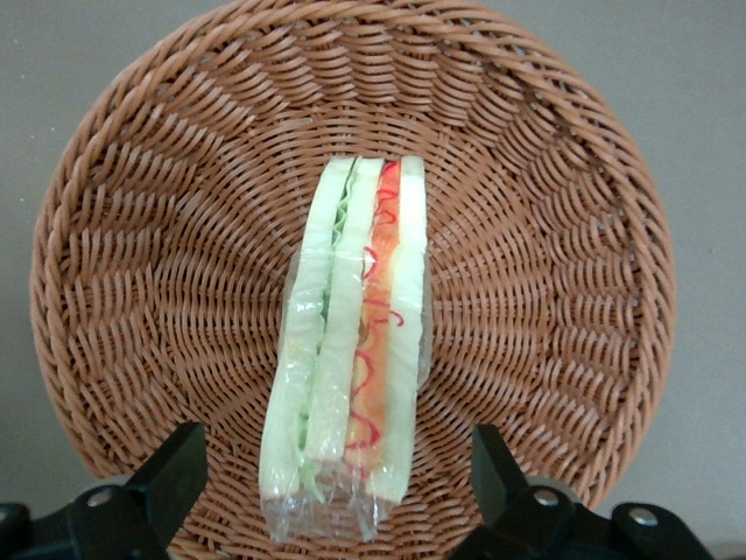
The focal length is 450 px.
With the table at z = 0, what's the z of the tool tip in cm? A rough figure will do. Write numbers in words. ten centimetres
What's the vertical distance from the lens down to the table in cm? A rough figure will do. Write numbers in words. twenty-five centimetres
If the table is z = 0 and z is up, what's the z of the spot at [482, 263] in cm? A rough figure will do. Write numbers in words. two centimetres
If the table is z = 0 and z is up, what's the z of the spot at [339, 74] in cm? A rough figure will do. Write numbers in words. three centimetres
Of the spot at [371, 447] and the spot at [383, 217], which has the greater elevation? the spot at [371, 447]
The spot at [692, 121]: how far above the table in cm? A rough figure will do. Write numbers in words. zero centimetres
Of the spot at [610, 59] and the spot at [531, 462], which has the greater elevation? the spot at [531, 462]
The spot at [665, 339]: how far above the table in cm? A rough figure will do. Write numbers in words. six centimetres
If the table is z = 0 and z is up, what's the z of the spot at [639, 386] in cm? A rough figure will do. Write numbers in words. six centimetres
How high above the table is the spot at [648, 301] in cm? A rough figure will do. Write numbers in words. six centimetres
